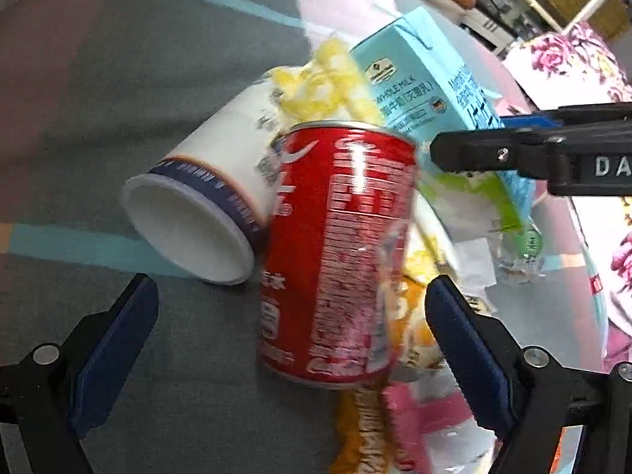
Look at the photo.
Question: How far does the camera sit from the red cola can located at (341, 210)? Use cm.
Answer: ~12.4 centimeters

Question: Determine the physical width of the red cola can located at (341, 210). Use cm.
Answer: ~5.0 centimeters

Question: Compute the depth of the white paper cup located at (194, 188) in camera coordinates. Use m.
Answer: ~0.126 meters

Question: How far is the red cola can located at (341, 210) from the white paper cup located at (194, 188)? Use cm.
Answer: ~5.1 centimeters

